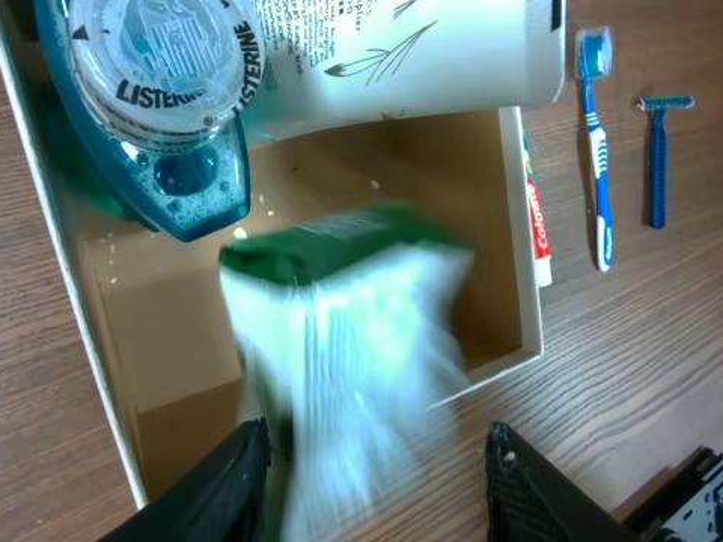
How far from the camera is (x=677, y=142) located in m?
0.433

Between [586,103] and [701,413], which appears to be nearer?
[586,103]

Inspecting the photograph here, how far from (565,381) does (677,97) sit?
0.898 feet

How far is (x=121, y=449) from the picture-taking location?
0.510 feet

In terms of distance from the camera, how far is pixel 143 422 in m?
0.246

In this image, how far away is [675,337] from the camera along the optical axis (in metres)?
0.466

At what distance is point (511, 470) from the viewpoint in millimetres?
74

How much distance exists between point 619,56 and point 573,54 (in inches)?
2.29

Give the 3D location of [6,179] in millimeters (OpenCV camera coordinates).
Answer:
(-157, -40, 220)

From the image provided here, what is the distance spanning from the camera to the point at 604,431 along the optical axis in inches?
17.01

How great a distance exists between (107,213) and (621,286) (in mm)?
396

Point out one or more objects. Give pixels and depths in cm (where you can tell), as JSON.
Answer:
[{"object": "blue mouthwash bottle", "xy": [161, 91], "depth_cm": 8.3}, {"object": "green-and-white packet", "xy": [347, 347]}]

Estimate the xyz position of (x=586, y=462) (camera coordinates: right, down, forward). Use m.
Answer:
(0.201, 0.171, 0.425)

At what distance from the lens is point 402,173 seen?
0.988ft

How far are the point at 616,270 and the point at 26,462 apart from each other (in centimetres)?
43.0

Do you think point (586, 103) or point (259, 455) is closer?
point (259, 455)

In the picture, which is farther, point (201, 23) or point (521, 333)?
point (521, 333)

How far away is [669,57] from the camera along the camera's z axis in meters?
0.414
